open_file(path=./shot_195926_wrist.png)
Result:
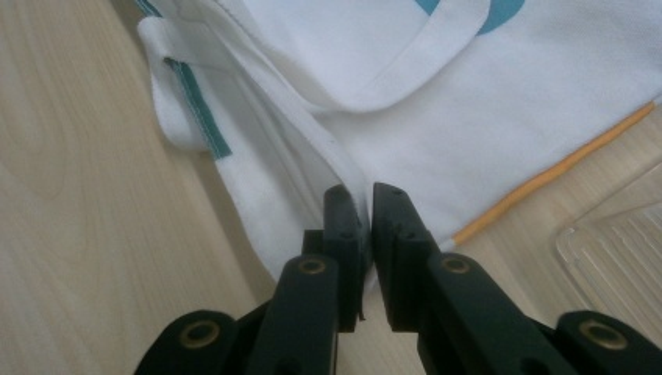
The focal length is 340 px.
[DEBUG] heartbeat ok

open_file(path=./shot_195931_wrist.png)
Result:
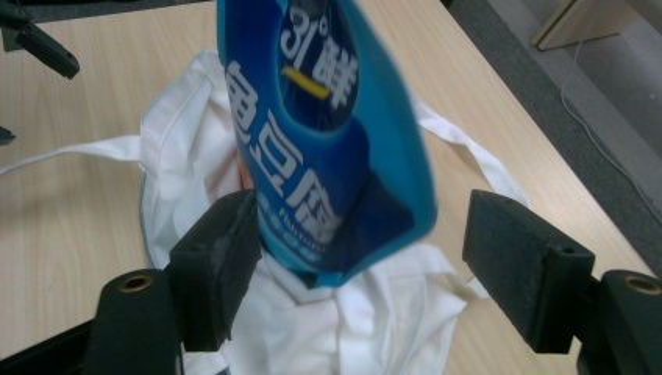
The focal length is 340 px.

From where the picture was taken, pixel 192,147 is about 32 cm away.
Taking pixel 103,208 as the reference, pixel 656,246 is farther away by 86 cm.
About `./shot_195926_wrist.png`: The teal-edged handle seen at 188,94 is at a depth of 14 cm.
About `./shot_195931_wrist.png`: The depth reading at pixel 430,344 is 27 cm.
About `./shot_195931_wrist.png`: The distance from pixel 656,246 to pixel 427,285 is 139 cm.
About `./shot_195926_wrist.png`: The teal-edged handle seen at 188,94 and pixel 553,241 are 17 cm apart.
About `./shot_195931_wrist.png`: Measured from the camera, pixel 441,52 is 46 cm away.
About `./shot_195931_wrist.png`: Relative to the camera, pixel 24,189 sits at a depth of 30 cm.
